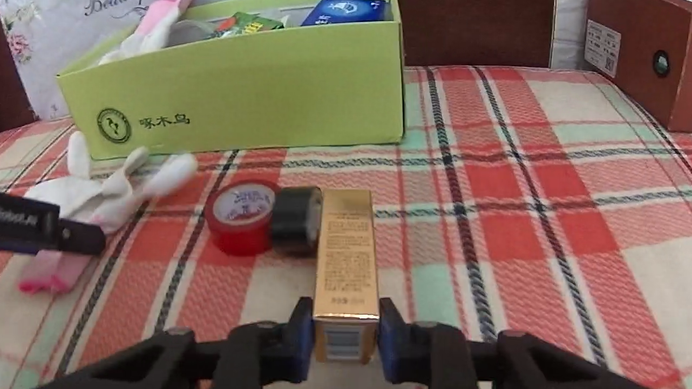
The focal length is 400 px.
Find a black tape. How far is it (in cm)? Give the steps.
Pixel: (294, 222)
Edge pixels: (292, 251), (299, 187)
Span in the image = √((299 - 292)² + (251 - 187)²) = 64 px
Real span ≈ 3.3 cm
Depth = focal length · real span / span in the image = 400 · 3.3 / 64 = 20.6 cm
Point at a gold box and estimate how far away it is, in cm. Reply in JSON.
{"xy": [346, 248], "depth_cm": 13.9}
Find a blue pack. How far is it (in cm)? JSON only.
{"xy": [345, 10], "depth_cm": 29.6}
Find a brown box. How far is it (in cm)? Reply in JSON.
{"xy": [666, 65], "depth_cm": 24.7}
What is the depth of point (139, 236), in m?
0.230
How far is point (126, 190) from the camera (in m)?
0.243
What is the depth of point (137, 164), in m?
0.284
